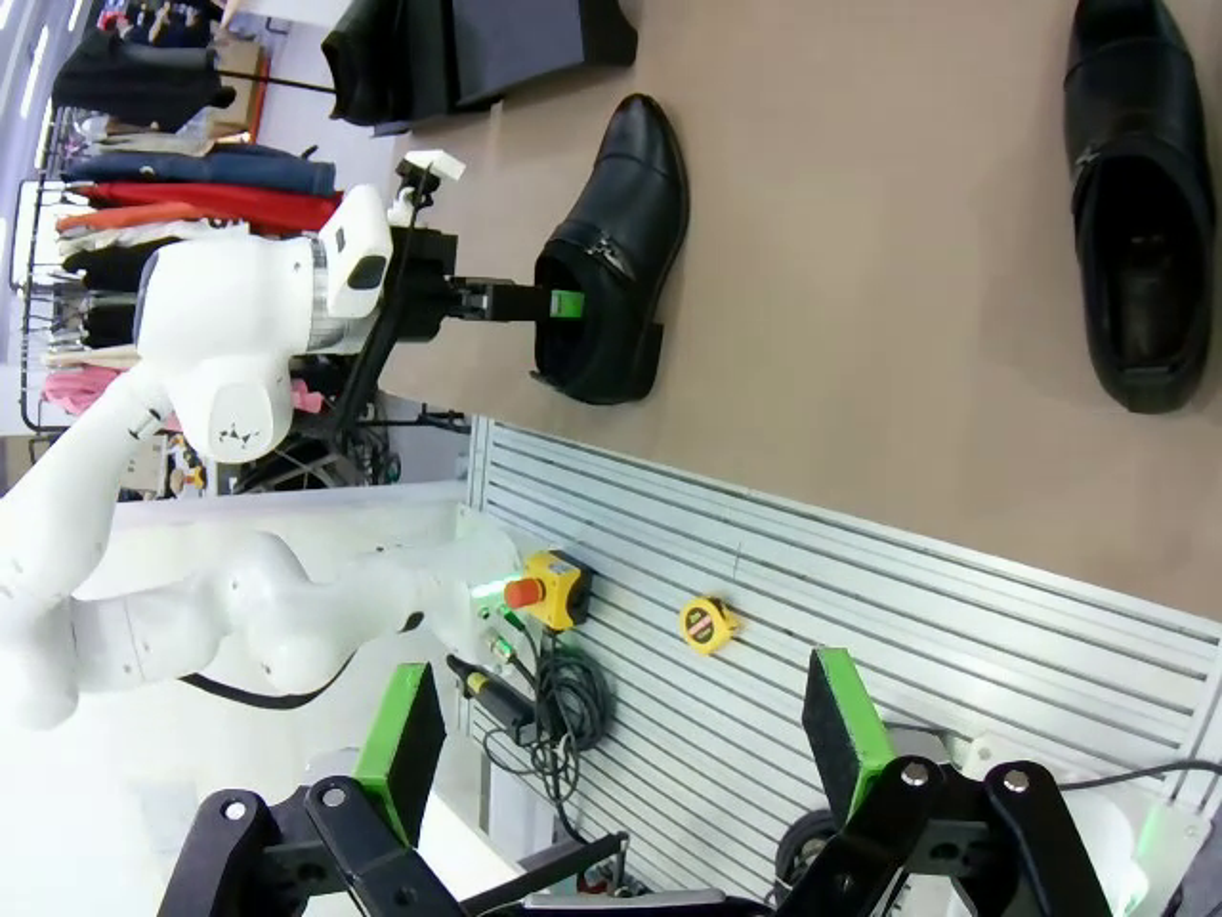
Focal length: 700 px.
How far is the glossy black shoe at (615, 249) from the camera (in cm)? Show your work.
Real size ≈ 10.0 cm
Opposite edges: (552, 236), (672, 261)
Apparent size = √((672 − 552)² + (261 − 236)²) = 123 px
Distance = focal length × real size / apparent size = 700 × 10.0 / 123 = 56.9 cm
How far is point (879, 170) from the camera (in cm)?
42.7
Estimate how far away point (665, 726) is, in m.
0.804
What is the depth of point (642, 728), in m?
0.833
